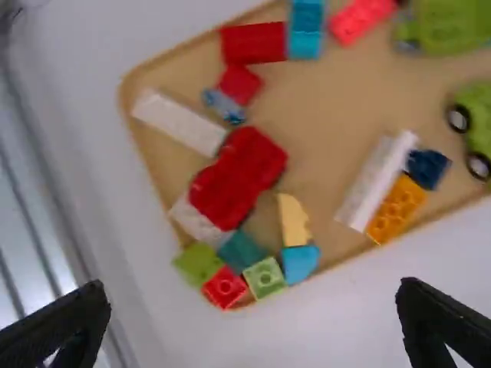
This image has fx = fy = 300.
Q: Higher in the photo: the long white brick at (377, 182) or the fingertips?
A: The long white brick at (377, 182).
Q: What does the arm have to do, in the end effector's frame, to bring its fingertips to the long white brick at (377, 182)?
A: Right 107 mm / down 37 mm / forward 163 mm.
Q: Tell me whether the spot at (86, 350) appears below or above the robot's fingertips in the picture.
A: Below.
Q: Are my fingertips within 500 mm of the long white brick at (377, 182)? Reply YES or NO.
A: YES.
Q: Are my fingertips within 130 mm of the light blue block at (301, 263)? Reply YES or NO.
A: NO.
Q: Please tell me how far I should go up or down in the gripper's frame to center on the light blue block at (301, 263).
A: Down 106 mm.
